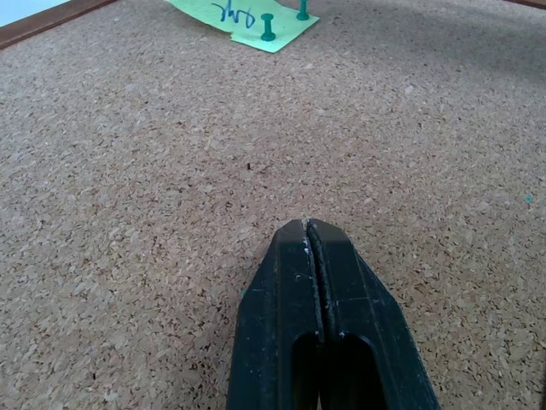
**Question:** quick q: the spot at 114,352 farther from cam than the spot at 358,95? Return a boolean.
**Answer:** False

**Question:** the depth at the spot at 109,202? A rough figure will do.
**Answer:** 4 in.

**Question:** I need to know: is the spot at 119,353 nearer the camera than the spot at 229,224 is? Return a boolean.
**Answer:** True

